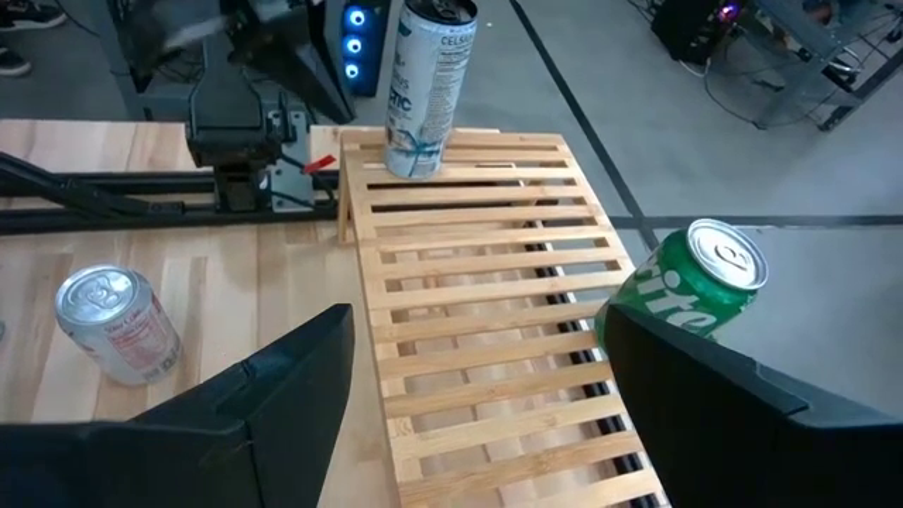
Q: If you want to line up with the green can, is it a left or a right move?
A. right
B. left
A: A. right
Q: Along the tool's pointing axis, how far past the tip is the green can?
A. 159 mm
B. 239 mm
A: A. 159 mm
